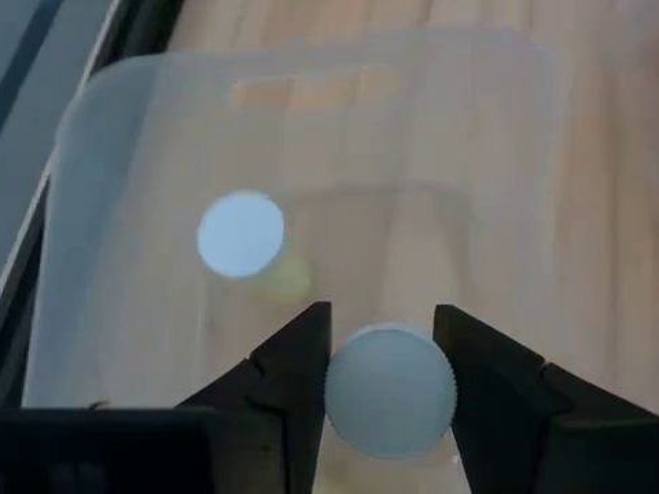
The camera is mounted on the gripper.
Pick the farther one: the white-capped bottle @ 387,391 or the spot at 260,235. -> The spot at 260,235.
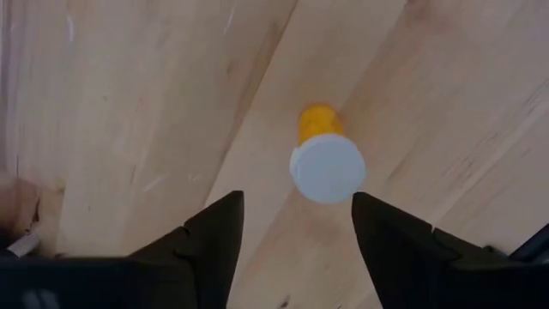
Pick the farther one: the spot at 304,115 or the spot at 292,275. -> The spot at 292,275.
